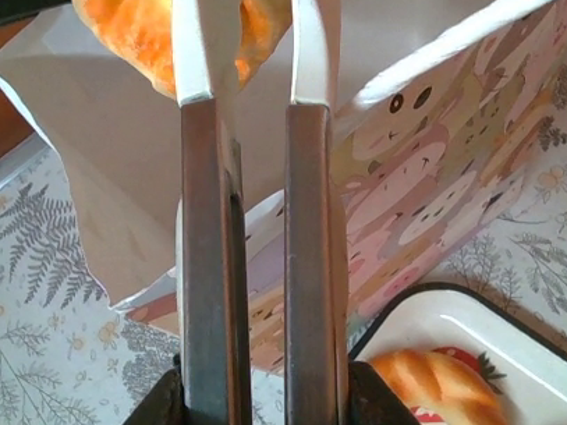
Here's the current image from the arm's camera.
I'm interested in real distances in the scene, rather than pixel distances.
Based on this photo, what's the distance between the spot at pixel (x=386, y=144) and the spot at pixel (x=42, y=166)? It's about 17.0 inches.
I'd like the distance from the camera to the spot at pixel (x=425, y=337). The spot at pixel (x=425, y=337) sits about 14.6 inches away.
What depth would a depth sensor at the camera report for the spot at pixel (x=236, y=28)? About 4.4 inches.
